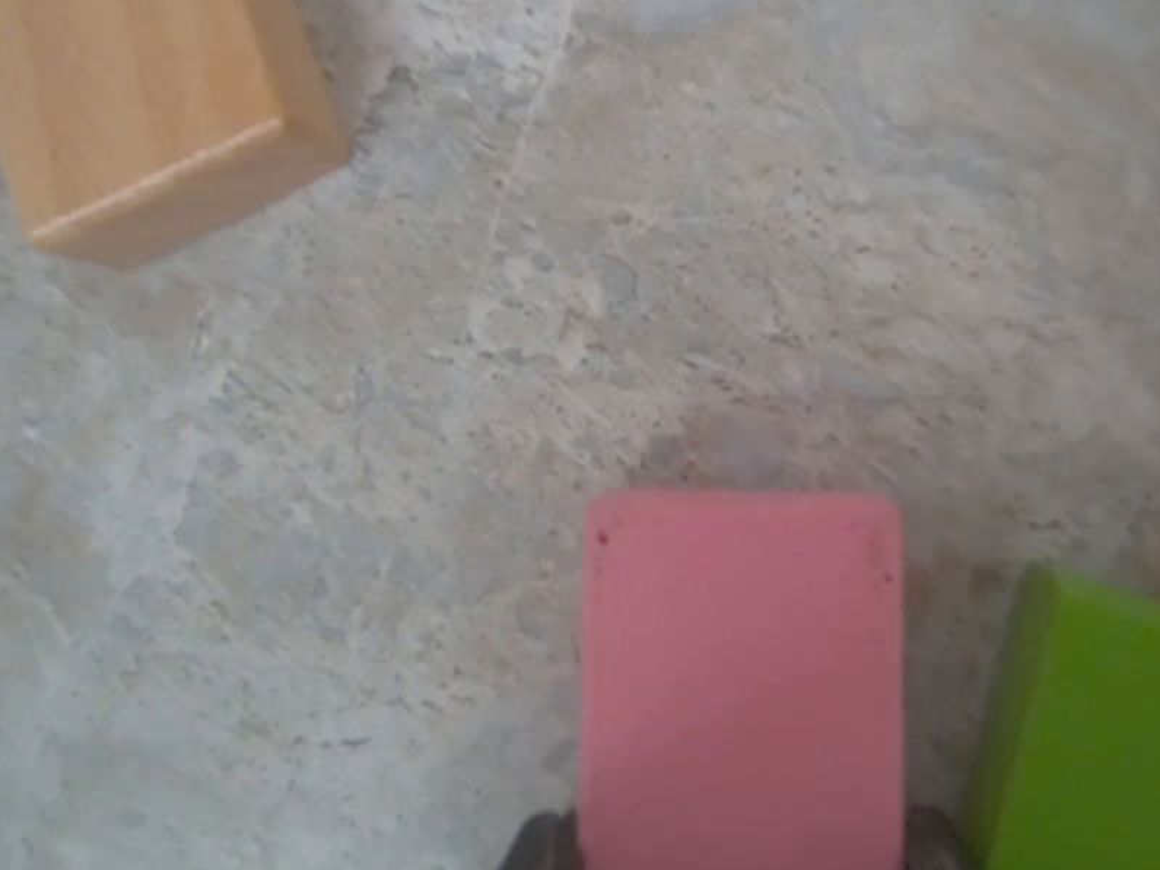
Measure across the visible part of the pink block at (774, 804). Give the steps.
True size ≈ 2.8 cm
Opposite edges: (580, 804), (903, 804)
Size in the image = 903 − 580 = 323 px
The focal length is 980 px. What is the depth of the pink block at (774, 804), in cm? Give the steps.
Depth = focal length × true size / size in the image = 980 × 2.8 / 323 = 8.5 cm
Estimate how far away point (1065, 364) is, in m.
0.103
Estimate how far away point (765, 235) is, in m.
0.107
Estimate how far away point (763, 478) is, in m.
0.105
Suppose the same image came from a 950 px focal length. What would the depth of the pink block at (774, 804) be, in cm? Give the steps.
Depth = focal length × true size / size in the image = 950 × 2.8 / 323 = 8.2 cm
